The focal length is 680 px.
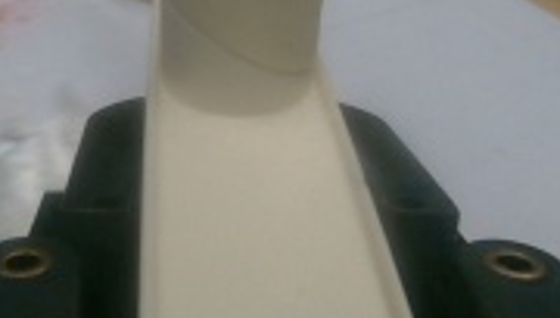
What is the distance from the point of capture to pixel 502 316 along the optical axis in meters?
0.07

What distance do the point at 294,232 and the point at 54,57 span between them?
0.29 metres

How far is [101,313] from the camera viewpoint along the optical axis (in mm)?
76

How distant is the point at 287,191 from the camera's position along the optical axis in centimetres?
8.7

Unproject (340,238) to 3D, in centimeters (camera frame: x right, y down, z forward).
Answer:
(0.7, 0.9, 8.2)

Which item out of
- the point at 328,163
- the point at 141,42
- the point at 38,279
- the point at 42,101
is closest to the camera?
the point at 38,279

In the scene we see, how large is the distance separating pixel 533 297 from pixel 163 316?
0.04 metres

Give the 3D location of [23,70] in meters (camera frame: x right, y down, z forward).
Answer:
(-0.128, -0.044, 0.322)

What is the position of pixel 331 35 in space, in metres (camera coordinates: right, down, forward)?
(0.028, -0.072, 0.399)

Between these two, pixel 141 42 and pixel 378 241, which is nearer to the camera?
pixel 378 241

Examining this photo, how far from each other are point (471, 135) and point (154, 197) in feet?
0.95

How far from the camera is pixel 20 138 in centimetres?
28.7

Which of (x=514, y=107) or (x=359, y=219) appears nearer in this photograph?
(x=359, y=219)

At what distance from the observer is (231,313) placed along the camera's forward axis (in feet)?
0.24

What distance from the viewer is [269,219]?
8.3 cm

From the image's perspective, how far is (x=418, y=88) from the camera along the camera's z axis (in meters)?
0.38

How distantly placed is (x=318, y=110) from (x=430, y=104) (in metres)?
0.28

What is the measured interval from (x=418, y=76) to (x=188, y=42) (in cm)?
30.3

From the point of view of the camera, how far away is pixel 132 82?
0.33 meters

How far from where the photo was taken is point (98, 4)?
379 mm

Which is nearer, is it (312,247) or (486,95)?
(312,247)

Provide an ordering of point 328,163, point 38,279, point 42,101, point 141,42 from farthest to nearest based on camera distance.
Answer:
1. point 141,42
2. point 42,101
3. point 328,163
4. point 38,279
